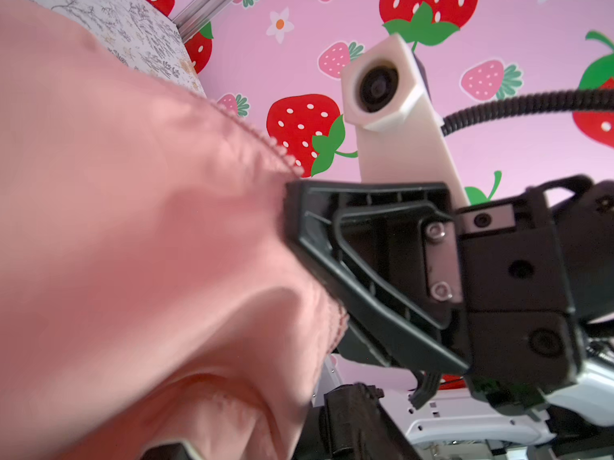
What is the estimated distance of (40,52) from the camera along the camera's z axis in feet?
0.134

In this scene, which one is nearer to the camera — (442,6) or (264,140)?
(264,140)

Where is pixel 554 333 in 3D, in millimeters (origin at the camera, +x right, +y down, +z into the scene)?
(75, 30, 88)

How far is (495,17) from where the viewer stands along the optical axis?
53.0 cm

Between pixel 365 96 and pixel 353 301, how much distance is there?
0.367 feet

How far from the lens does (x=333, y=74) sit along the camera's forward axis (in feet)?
1.977

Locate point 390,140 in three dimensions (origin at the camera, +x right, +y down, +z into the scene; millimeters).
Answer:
(41, -42, 143)

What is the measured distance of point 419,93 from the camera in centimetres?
13.6

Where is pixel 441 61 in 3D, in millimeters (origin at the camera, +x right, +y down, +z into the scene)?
(253, -300, 557)

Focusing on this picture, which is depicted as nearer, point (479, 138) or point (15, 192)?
point (15, 192)

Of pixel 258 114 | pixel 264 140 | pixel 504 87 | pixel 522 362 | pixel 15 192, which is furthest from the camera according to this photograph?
pixel 258 114

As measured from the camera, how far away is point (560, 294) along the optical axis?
95mm

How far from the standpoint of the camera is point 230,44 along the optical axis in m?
0.641

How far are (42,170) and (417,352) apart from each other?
99 millimetres

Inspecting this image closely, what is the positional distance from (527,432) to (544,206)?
34.1 cm

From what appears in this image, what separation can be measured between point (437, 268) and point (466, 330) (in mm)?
21

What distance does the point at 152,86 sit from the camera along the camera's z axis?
49 mm

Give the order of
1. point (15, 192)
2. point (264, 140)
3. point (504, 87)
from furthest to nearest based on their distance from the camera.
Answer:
point (504, 87) > point (264, 140) > point (15, 192)

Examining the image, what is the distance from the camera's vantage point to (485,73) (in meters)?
0.545

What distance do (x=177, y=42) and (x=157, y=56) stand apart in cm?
12.2

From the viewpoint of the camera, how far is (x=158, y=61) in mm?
468

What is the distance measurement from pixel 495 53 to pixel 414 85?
0.551m

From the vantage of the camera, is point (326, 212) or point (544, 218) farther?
point (544, 218)
